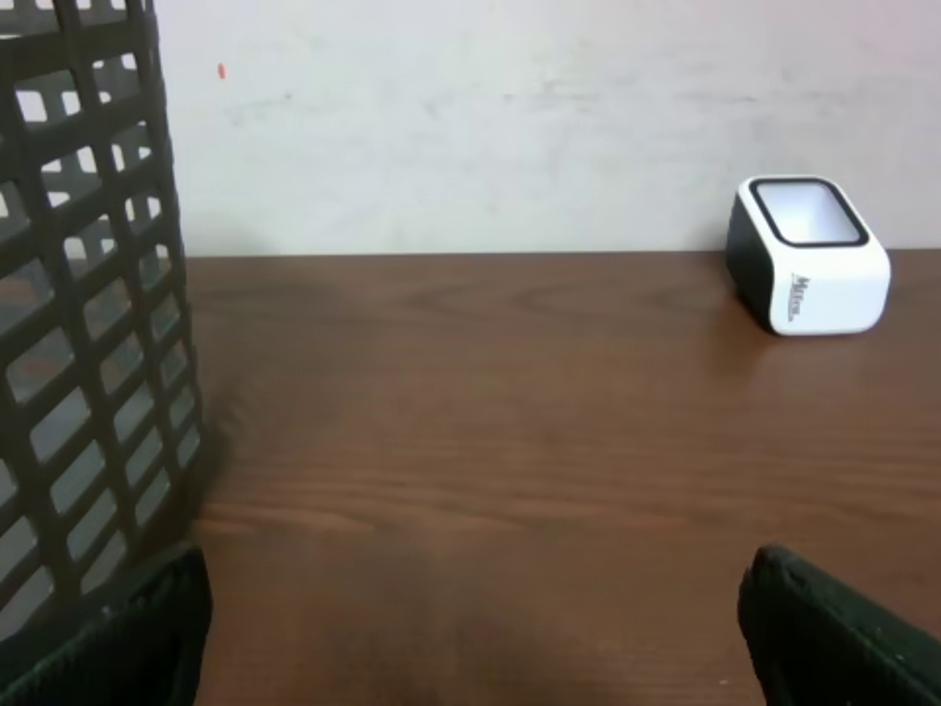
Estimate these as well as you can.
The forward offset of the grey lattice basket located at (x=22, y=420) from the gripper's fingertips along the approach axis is 0.09 m.
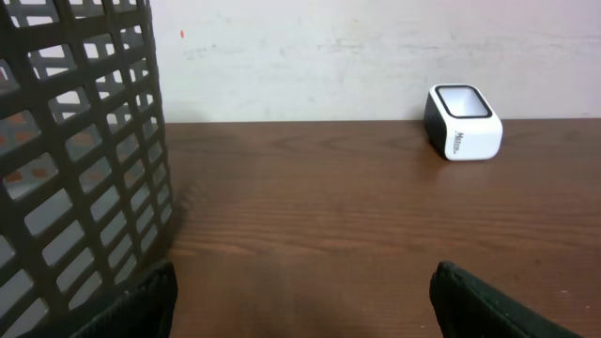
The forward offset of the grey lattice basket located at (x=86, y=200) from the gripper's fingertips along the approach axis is 0.09 m.
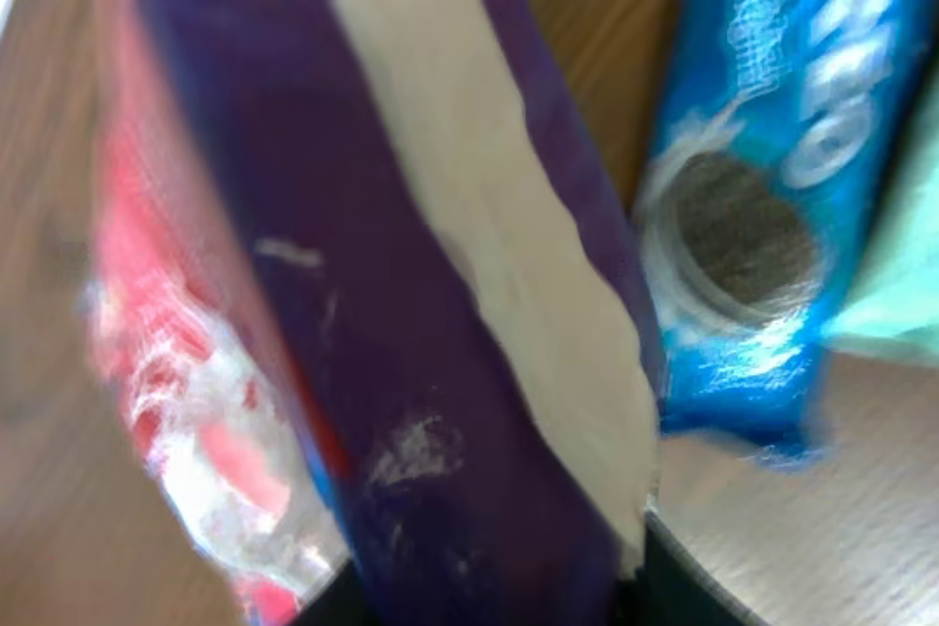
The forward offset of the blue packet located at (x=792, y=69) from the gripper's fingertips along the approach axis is 0.09 m.
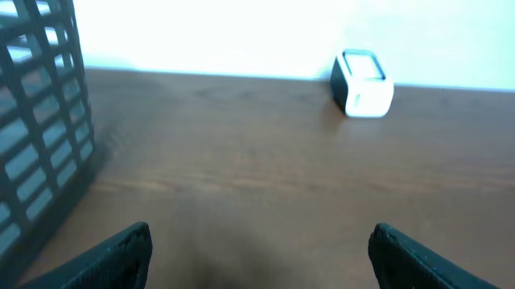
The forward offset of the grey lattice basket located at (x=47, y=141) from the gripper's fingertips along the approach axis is 0.12 m.
